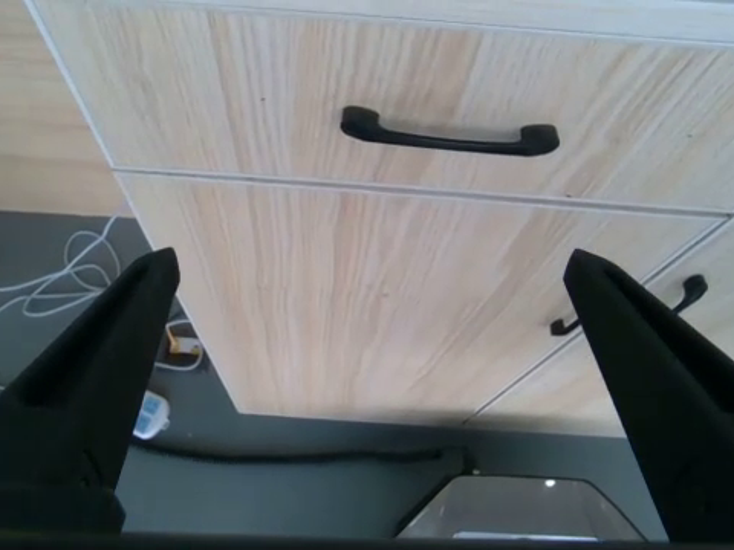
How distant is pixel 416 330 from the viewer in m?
0.563

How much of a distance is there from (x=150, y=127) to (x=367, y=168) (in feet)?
0.440

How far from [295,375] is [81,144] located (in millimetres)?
617

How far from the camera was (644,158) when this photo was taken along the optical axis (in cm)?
31.6

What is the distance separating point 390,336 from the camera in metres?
0.584

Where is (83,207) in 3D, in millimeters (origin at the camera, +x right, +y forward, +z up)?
(-615, 1084, 148)

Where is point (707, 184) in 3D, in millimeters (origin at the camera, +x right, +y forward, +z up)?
(214, 336, 57)

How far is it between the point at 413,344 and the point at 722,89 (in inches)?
15.57

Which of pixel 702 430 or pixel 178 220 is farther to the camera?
pixel 178 220

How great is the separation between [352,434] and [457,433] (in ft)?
0.667

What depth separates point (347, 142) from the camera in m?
0.310

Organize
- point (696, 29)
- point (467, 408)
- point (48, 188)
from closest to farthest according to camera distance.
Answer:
point (696, 29), point (467, 408), point (48, 188)

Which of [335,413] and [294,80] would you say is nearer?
[294,80]

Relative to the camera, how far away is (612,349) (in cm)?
11.6

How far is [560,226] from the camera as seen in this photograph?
0.383 m

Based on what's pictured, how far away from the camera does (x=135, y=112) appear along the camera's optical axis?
28.7 centimetres

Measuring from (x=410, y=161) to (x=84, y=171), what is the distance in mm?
896

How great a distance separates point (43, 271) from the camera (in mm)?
1047

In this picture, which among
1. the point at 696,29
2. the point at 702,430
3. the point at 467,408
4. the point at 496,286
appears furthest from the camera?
the point at 467,408

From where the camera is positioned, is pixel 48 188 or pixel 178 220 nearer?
pixel 178 220

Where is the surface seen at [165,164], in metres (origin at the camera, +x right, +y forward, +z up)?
(-0.131, 0.328, 0.072)

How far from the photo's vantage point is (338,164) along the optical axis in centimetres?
32.7

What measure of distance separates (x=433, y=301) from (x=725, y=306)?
26.6cm
